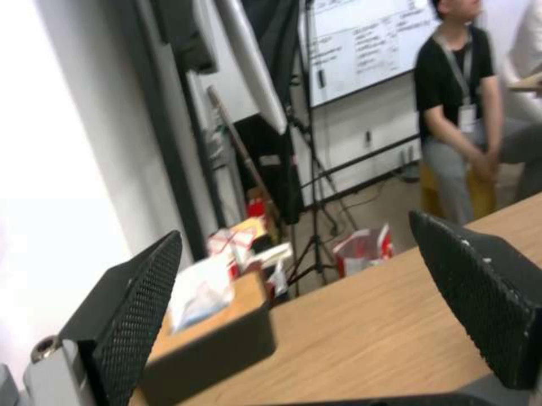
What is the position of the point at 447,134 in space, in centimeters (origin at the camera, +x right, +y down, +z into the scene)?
(99.6, -30.0, 153.5)

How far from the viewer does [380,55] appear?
226.4cm

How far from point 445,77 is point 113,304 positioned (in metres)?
1.850

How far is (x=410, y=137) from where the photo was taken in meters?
2.662

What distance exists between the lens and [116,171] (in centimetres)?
55.7

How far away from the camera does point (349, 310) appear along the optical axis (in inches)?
20.30

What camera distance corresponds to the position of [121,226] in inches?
21.04

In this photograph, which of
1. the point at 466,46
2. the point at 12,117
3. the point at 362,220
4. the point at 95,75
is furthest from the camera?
the point at 362,220

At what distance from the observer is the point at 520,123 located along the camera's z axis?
1.414m

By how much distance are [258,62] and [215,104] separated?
1.563 metres

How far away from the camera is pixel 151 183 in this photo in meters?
0.716

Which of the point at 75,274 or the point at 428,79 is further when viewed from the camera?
the point at 428,79

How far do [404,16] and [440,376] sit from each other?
243.9 centimetres

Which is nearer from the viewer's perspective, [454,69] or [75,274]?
[75,274]

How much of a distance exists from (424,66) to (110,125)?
1619 millimetres

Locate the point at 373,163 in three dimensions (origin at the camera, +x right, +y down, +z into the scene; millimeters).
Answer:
(1006, -309, 2684)

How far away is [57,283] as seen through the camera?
46.3 cm
